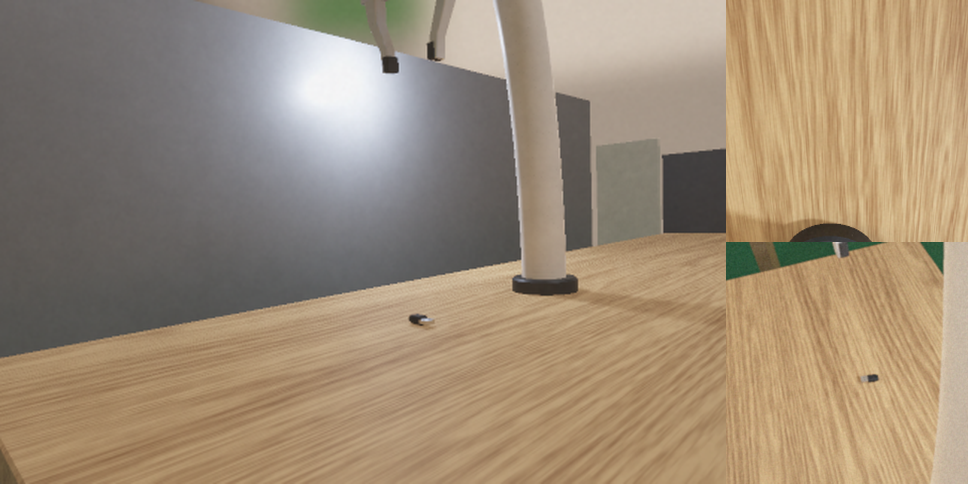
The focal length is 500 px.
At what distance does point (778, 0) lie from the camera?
0.359 m

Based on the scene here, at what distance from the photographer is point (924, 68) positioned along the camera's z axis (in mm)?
386

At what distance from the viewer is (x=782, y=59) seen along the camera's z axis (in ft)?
1.250

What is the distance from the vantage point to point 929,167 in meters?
0.433

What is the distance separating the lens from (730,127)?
1.345 ft

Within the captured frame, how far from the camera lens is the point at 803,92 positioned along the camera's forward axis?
1.296 feet
